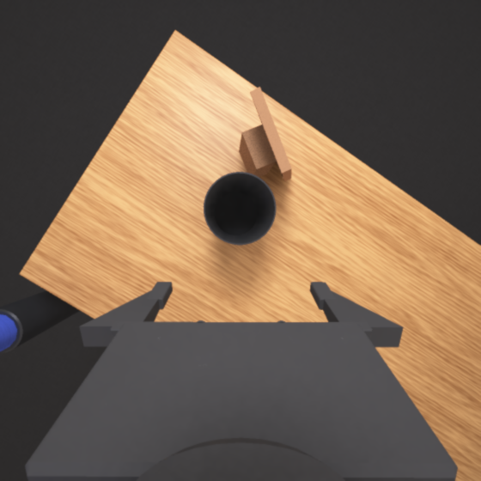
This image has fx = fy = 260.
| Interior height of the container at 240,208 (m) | 0.162 |
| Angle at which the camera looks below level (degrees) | 86 |
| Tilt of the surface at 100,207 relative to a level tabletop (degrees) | 0 |
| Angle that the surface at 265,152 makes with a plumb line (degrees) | 90 |
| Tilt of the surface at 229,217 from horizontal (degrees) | 0 |
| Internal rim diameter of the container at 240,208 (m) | 0.103 |
